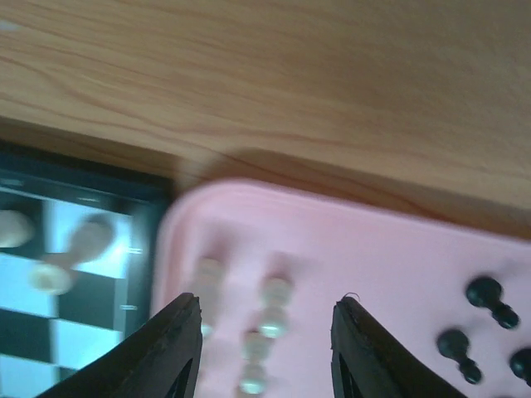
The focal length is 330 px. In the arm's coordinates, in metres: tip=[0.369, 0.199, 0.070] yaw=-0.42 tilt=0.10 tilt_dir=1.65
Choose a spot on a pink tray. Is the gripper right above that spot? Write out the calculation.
Pink tray: pixel (408, 267)
Going straight down, the gripper lands at: (276, 229)
Error right in the image ≈ 0.062 m
Error up in the image ≈ -0.019 m
Image right, in the arm's axes = (cos(yaw), sin(yaw)) = (cos(-0.42), sin(-0.42)) = (0.913, -0.408)
Image up, in the arm's axes = (-sin(yaw), cos(yaw)) = (0.408, 0.913)
Move = error right × image right + error up × image up = 0.062 × (0.913, -0.408) + (-0.019) × (0.408, 0.913) = (0.049, -0.043) m
Goal = tip + move = (0.369, 0.199) + (0.049, -0.043) = (0.418, 0.156) m
Distance to move = √(0.049² + (-0.043)²) = 0.065 m
Lined up (within 0.02 m)? 0.065 ≥ 0.02, so no
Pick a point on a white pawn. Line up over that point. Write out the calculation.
White pawn: pixel (17, 230)
Going straight down, the gripper lands at: (276, 229)
Error right in the image ≈ -0.107 m
Error up in the image ≈ 0.006 m
Image right, in the arm's axes = (cos(yaw), sin(yaw)) = (cos(-0.42), sin(-0.42)) = (0.913, -0.408)
Image up, in the arm's axes = (-sin(yaw), cos(yaw)) = (0.408, 0.913)
Move = error right × image right + error up × image up = -0.107 × (0.913, -0.408) + 0.006 × (0.408, 0.913) = (-0.095, 0.049) m
Goal = tip + move = (0.369, 0.199) + (-0.095, 0.049) = (0.274, 0.248) m
Distance to move = √((-0.095)² + 0.049²) = 0.107 m
Lined up to begin with (within 0.02 m)? 0.107 ≥ 0.02, so no
